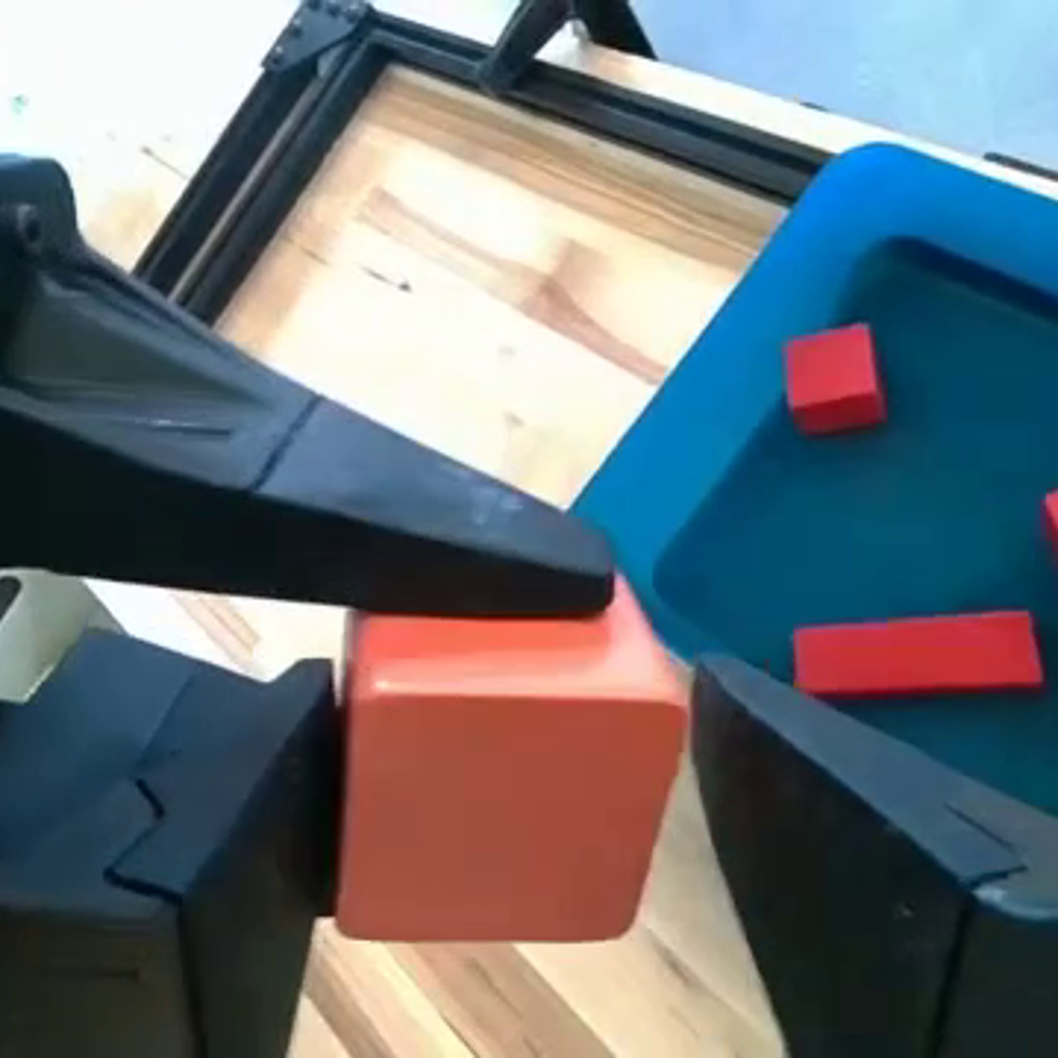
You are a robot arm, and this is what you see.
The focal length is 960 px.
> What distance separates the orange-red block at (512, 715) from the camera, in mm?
About 88 millimeters from the camera.
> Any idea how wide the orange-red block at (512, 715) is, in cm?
Approximately 3.2 centimeters.
